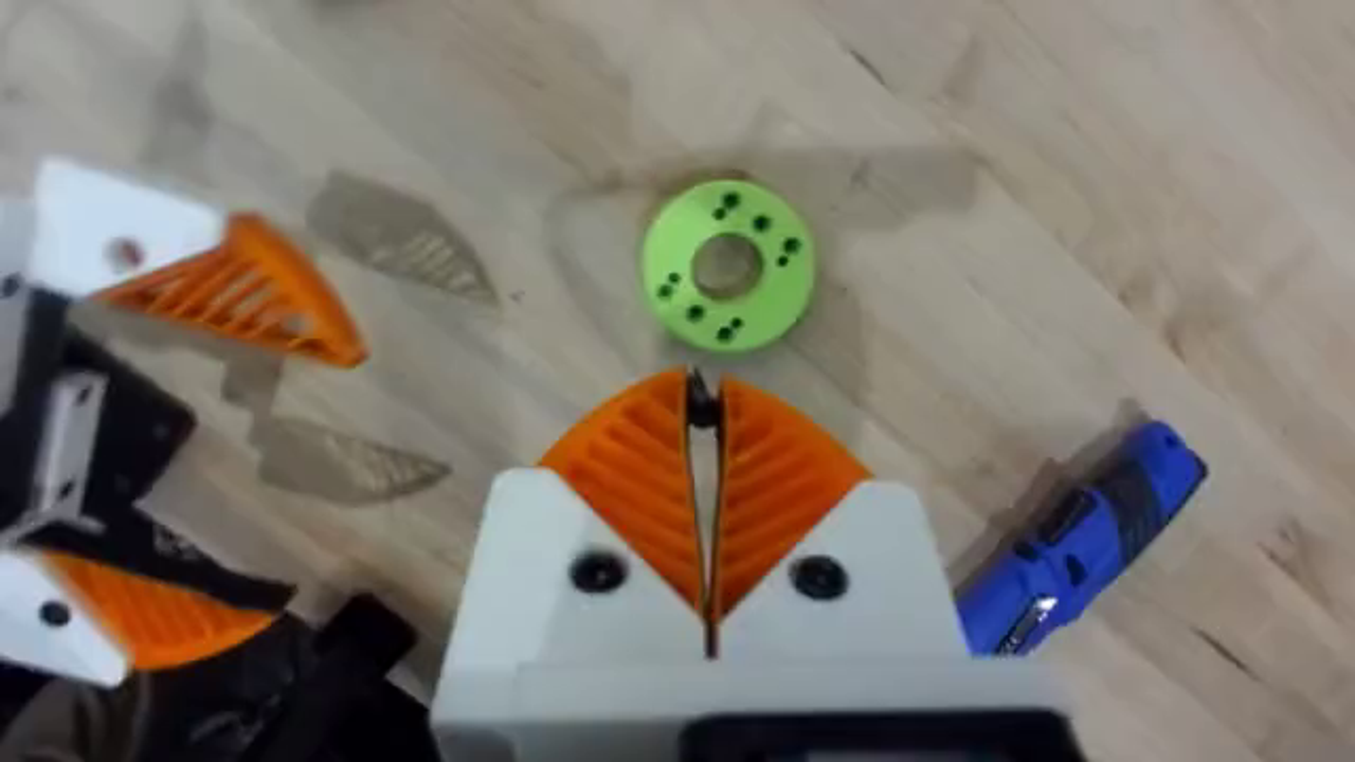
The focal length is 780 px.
- What's the grasp width for the lime-green disc?
- 8.7 cm.
- Which one is closer to the lens, the lime-green disc or the small black screw at (816, 572), in this image?
- The small black screw.
